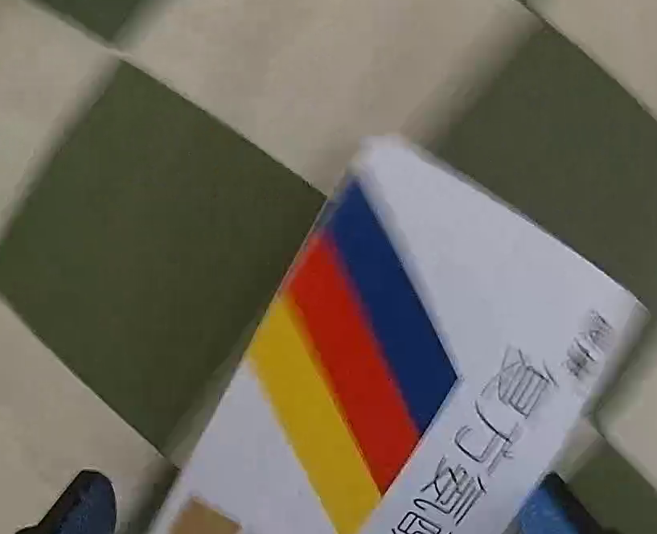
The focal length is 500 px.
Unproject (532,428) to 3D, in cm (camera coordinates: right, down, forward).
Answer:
(5.2, 3.9, 11.3)

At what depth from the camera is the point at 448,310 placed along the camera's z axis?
0.381 feet

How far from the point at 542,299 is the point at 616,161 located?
0.147 ft

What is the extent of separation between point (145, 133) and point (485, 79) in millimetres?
91

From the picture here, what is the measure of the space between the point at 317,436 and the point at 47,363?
8.0cm

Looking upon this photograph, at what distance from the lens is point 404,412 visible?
11.5 centimetres

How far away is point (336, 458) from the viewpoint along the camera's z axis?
11.6cm

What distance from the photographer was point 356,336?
0.117 m

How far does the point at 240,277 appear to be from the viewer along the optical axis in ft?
0.397

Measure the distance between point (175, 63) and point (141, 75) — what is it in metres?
0.011

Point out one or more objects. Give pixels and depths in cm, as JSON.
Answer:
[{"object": "white box", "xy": [384, 423], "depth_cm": 11.6}, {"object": "green-and-white checkered table", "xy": [127, 238], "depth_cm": 12.4}]

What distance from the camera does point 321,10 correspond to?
0.406 feet

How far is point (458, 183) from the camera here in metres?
0.117

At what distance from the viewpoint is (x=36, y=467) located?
12.3 cm

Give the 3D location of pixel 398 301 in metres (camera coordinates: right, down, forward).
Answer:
(0.017, 0.008, 0.117)
